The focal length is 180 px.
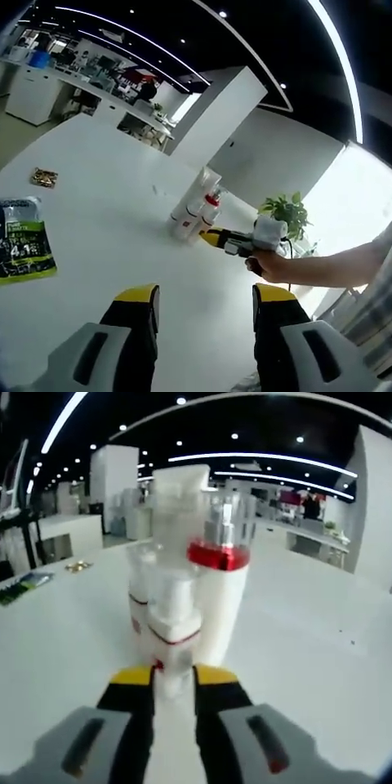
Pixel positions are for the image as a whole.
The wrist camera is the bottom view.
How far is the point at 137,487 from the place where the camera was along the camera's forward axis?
13.292 feet

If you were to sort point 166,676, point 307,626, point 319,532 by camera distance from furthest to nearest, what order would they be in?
point 319,532 > point 307,626 > point 166,676

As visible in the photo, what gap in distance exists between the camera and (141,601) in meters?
0.134

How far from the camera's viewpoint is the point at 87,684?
133 millimetres

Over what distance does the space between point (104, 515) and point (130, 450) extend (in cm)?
191.7

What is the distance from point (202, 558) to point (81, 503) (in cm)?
580.8

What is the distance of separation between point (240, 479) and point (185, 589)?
6159mm

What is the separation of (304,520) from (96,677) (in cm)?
333.9

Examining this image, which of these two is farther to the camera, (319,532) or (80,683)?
(319,532)

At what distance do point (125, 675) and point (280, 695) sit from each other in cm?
15.1

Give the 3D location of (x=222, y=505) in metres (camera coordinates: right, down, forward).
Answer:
(0.018, -0.051, 0.102)

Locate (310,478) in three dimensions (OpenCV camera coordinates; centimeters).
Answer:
(377.7, -341.4, 409.2)

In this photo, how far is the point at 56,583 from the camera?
30.5cm

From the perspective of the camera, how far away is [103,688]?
13.4cm

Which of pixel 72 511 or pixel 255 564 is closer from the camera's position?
pixel 255 564

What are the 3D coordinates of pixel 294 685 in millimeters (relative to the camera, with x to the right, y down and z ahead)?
(111, 105, 154)

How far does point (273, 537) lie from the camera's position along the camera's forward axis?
190.9 centimetres

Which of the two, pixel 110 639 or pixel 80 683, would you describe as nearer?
pixel 80 683

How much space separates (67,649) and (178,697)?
14.2cm

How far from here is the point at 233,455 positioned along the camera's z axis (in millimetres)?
3940

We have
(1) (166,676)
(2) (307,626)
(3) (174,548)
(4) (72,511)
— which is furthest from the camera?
(4) (72,511)

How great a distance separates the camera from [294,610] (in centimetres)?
29.1

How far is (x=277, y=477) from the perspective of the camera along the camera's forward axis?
448.9cm
